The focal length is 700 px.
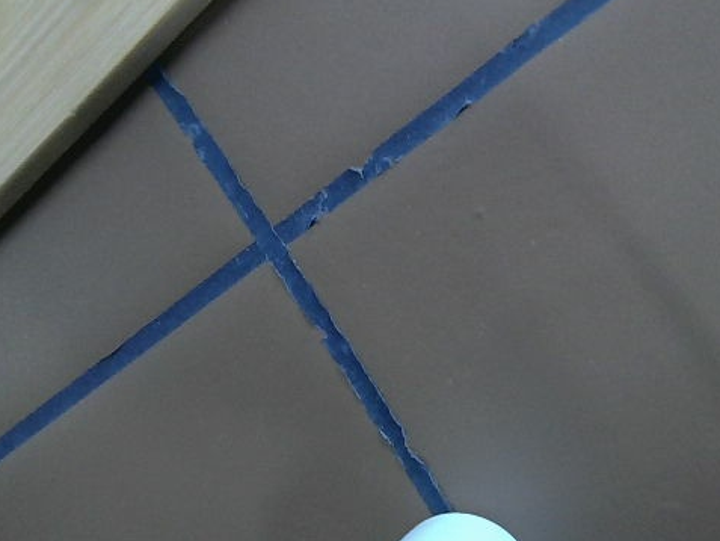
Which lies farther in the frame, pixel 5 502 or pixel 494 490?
pixel 5 502

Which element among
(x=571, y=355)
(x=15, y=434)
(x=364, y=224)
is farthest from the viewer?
(x=15, y=434)

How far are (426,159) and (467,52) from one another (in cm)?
4.4

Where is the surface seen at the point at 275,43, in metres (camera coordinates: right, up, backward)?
(-0.036, 0.096, -0.298)

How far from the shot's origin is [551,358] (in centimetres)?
27.0

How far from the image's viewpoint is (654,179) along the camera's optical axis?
25.8cm

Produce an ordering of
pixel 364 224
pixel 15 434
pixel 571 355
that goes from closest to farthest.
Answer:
1. pixel 571 355
2. pixel 364 224
3. pixel 15 434

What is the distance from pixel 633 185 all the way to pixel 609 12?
2.51 inches

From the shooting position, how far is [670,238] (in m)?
0.257

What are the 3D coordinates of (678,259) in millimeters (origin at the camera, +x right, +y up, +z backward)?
(117, 4, -257)

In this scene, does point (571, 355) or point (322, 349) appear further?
point (322, 349)

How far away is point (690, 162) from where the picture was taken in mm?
255

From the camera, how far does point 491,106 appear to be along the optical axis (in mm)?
274

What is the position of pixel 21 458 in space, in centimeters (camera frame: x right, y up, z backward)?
(-16.9, -9.4, -34.3)

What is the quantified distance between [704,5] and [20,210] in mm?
306

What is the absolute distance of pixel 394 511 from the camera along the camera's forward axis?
0.289m

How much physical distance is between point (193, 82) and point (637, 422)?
231 millimetres

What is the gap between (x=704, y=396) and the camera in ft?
0.837

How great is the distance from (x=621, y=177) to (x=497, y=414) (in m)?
0.102

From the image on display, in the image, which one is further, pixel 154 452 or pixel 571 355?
pixel 154 452

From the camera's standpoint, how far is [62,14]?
31.0 cm

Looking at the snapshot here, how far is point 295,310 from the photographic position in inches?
11.78

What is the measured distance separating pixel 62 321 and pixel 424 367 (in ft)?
0.579
